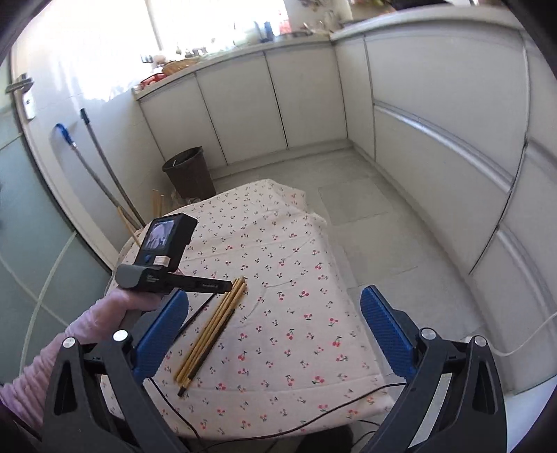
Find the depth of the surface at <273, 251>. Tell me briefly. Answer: 46.2 cm, roughly.
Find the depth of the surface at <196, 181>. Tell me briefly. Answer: 110.9 cm, roughly.
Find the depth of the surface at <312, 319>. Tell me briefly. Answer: 32.8 cm, roughly.
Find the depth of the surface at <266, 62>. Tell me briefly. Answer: 92.2 cm, roughly.
